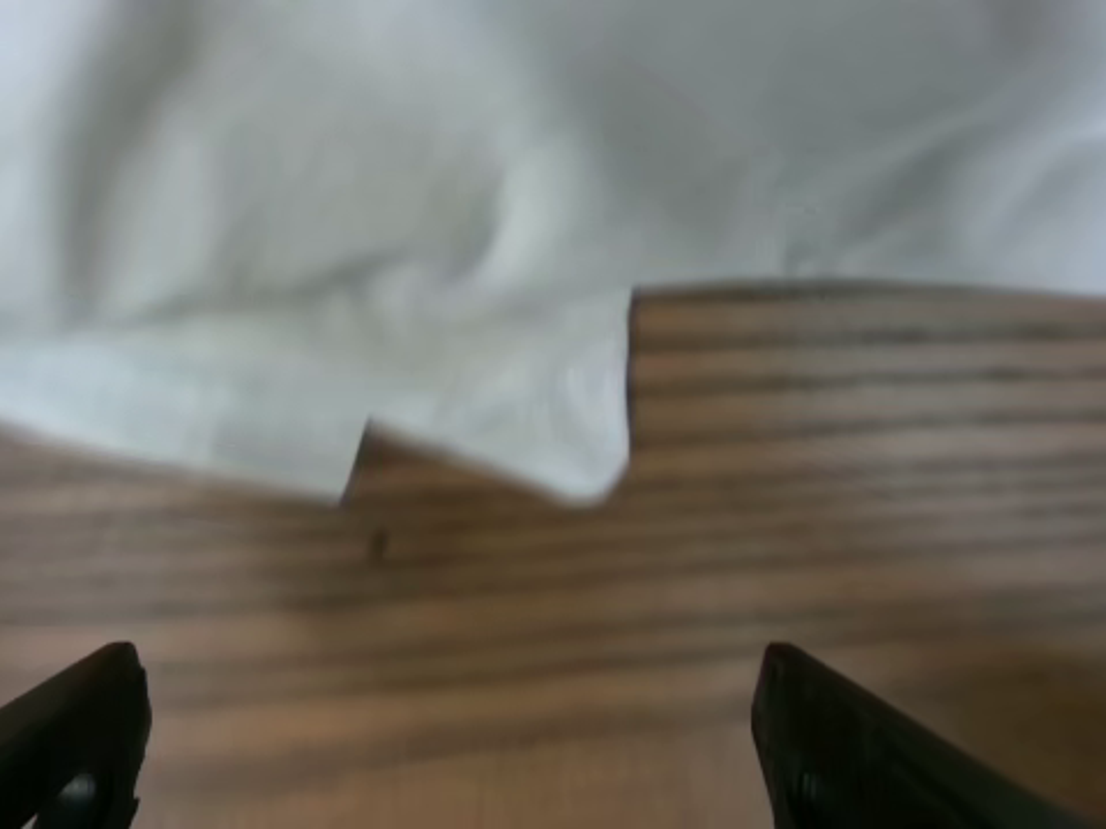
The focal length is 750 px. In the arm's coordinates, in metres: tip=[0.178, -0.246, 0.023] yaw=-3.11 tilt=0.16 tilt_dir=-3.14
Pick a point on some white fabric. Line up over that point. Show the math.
White fabric: pixel (187, 231)
Going straight down, the gripper lands at: (421, 527)
Error right in the picture ≈ -0.029 m
Error up in the picture ≈ 0.051 m
Picture right, in the arm's axes = (cos(yaw), sin(yaw)) = (cos(-3.11), sin(-3.11)) = (-1.000, -0.032)
Picture up, in the arm's axes = (-sin(yaw), cos(yaw)) = (0.032, -1.000)
Move = error right × picture right + error up × picture up = -0.029 × (-1.000, -0.032) + 0.051 × (0.032, -1.000) = (0.031, -0.050) m
New position = tip + move = (0.178, -0.246) + (0.031, -0.050) = (0.209, -0.296) m
Distance to move = √(0.031² + (-0.050)²) = 0.059 m
Lined up already (within 0.02 m)? 0.059 ≥ 0.02, so no
